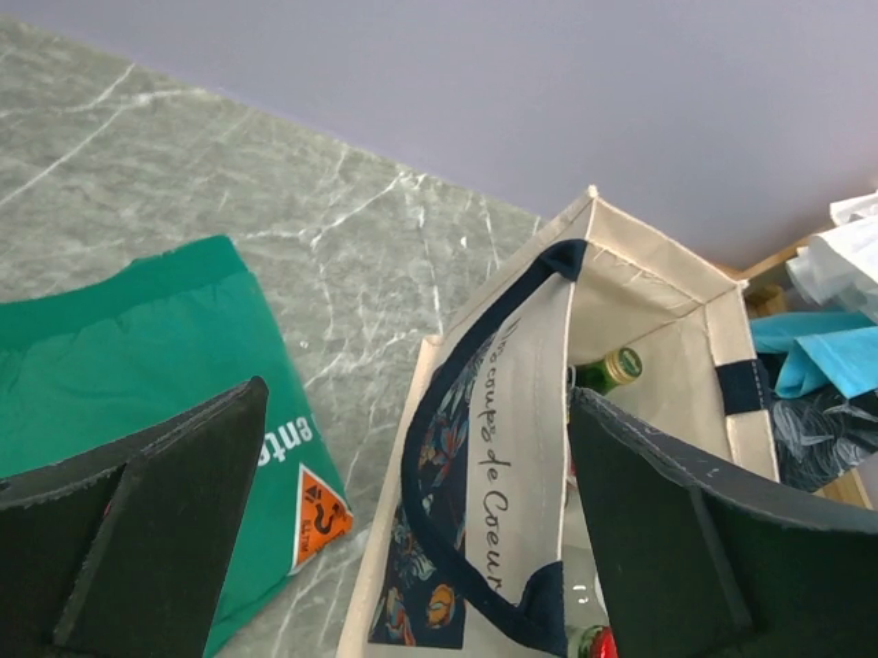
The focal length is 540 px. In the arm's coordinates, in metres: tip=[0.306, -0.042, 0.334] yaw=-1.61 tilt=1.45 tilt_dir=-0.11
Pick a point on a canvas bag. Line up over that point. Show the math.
Canvas bag: at (461, 568)
Where the gripper would land: (220, 556)
Error right in the image ~ 0.092 m
Error up in the image ~ -0.022 m
Image right, in the arm's axes = (cos(yaw), sin(yaw)) = (cos(-1.61), sin(-1.61)) = (-0.039, -0.999)
Image up, in the arm's axes = (-sin(yaw), cos(yaw)) = (0.999, -0.039)
Move = error right * image right + error up * image up = 0.092 * (-0.039, -0.999) + (-0.022) * (0.999, -0.039) = (-0.026, -0.091) m
Goal = tip + move = (0.306, -0.042) + (-0.026, -0.091) = (0.280, -0.133) m
Length of the move = sqrt((-0.026)**2 + (-0.091)**2) = 0.095 m
Lined up before moving (within 0.02 m)? 0.095 >= 0.02, so no
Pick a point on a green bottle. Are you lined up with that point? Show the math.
Green bottle: at (620, 366)
Where the gripper would land: (220, 556)
Error right in the image ~ 0.236 m
Error up in the image ~ 0.132 m
Image right, in the arm's axes = (cos(yaw), sin(yaw)) = (cos(-1.61), sin(-1.61)) = (-0.039, -0.999)
Image up, in the arm's axes = (-sin(yaw), cos(yaw)) = (0.999, -0.039)
Move = error right * image right + error up * image up = 0.236 * (-0.039, -0.999) + 0.132 * (0.999, -0.039) = (0.123, -0.241) m
Goal = tip + move = (0.306, -0.042) + (0.123, -0.241) = (0.429, -0.283) m
Length of the move = sqrt(0.123**2 + (-0.241)**2) = 0.271 m
Lined up (within 0.02 m)? 0.271 >= 0.02, so no
